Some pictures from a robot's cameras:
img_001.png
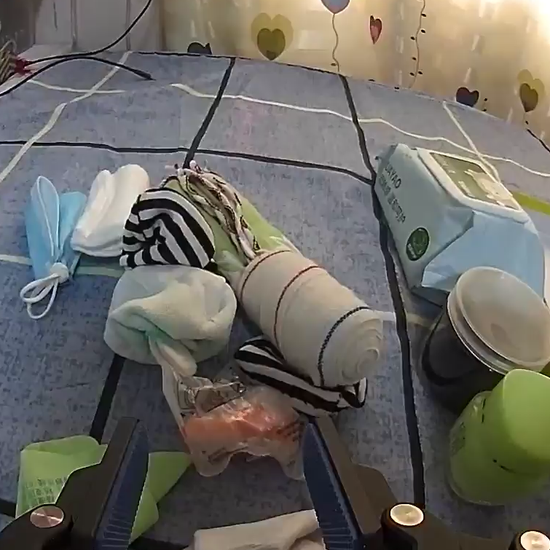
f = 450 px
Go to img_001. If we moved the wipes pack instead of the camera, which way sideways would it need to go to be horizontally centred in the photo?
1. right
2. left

2

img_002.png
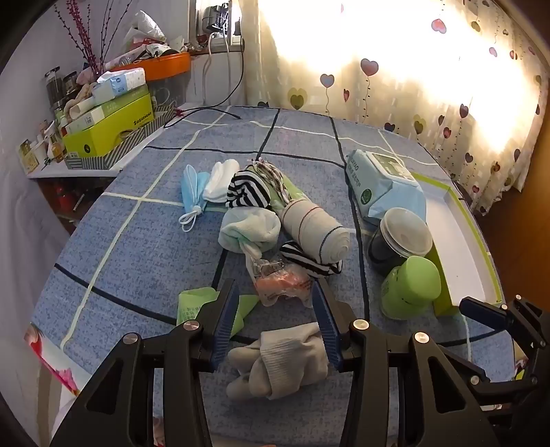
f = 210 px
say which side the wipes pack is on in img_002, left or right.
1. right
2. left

1

